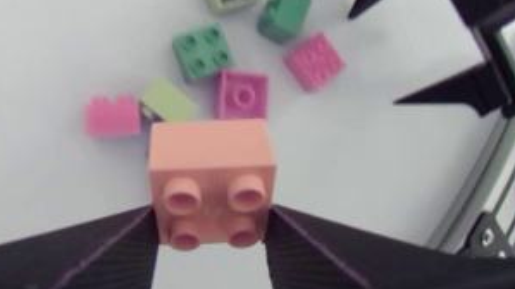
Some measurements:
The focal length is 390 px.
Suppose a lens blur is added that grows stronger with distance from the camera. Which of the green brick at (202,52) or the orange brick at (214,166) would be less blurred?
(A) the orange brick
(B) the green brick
(A)
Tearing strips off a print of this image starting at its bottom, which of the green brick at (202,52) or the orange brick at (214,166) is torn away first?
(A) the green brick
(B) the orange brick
(B)
